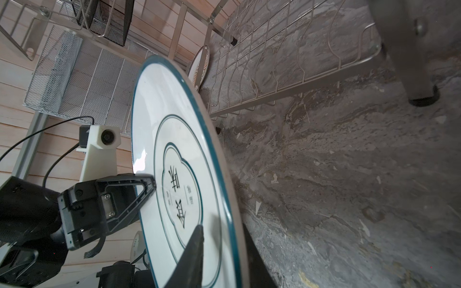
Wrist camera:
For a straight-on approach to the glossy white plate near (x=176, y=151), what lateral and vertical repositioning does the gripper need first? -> left 0.034 m, then up 0.019 m
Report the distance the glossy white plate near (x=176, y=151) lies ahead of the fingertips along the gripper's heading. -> 0.056 m
